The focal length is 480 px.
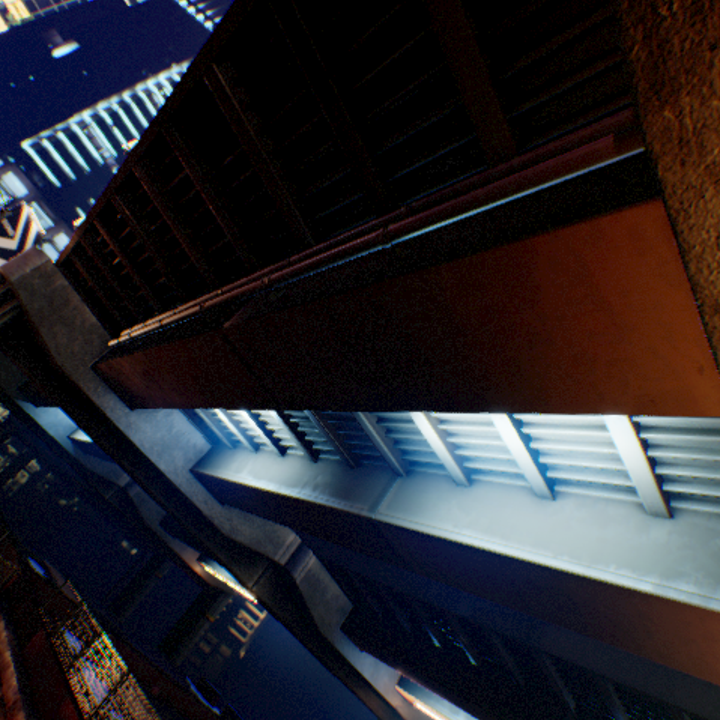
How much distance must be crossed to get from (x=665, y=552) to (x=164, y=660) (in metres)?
42.8

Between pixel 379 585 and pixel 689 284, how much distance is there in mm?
19664

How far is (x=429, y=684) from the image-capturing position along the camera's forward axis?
64.9 feet

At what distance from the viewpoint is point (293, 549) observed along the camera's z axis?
21.5 meters

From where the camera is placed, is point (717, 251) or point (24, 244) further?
point (24, 244)

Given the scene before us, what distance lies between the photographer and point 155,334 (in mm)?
13299

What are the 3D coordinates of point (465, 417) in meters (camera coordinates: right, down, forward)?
(1.93, 1.09, 9.17)

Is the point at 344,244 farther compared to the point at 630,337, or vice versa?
the point at 344,244

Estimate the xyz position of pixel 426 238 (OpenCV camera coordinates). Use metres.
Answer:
(0.77, -1.45, 5.95)

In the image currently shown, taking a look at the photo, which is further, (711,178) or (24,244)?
(24,244)

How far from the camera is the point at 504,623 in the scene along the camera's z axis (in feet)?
50.8

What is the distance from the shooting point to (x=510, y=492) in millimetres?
9356

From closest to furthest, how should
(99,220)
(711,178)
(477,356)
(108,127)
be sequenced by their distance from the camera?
(711,178)
(477,356)
(99,220)
(108,127)

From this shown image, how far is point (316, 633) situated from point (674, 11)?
85.6ft

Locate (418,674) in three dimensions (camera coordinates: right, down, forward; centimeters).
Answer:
(234, 1295, 1957)

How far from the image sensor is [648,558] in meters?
7.12

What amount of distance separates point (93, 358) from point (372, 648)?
694 inches

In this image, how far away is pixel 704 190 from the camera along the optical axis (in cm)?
265

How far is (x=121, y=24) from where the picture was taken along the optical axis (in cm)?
5722

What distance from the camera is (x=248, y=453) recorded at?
1681 centimetres

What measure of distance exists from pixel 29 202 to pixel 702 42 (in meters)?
61.4

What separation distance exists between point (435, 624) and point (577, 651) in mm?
6704

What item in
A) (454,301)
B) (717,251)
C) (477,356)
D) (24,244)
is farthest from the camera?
(24,244)
